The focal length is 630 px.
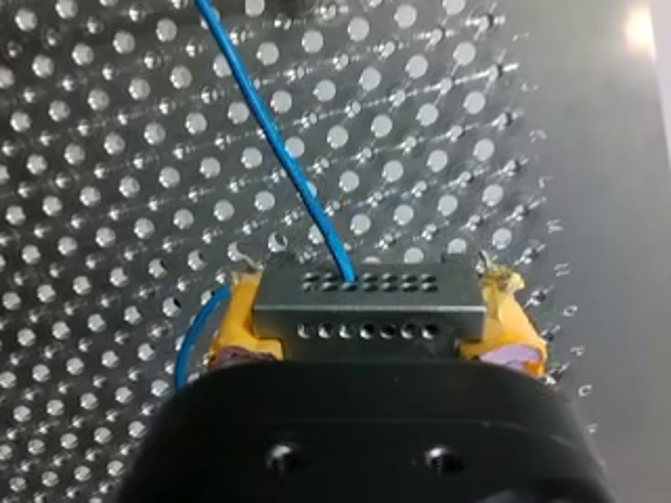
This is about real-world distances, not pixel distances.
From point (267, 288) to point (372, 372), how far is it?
0.044 meters

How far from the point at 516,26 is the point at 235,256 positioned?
0.521 feet

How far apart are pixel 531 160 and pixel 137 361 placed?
21.3 centimetres

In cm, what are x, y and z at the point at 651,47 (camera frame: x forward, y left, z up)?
(24.6, -12.6, 8.1)

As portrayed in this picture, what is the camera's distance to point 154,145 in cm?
28.9

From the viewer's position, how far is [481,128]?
0.265 m

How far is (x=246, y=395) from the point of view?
0.083 metres

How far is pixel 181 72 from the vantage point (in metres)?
0.279

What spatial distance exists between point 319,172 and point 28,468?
0.759 feet

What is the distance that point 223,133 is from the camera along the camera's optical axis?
283mm

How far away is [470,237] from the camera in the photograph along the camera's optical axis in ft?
0.912

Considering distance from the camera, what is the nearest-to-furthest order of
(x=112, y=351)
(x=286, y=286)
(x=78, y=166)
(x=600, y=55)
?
(x=286, y=286) → (x=600, y=55) → (x=78, y=166) → (x=112, y=351)

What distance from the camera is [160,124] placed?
0.287m

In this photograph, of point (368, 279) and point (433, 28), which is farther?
point (433, 28)

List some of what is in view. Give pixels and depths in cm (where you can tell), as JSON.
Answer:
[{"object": "blue cable", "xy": [277, 147]}, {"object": "connector", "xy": [363, 304], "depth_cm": 11.8}]

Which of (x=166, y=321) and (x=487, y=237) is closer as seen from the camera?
(x=487, y=237)

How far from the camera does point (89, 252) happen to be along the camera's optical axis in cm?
30.8

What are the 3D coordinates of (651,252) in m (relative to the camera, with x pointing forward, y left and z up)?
(0.267, -0.137, 0.000)
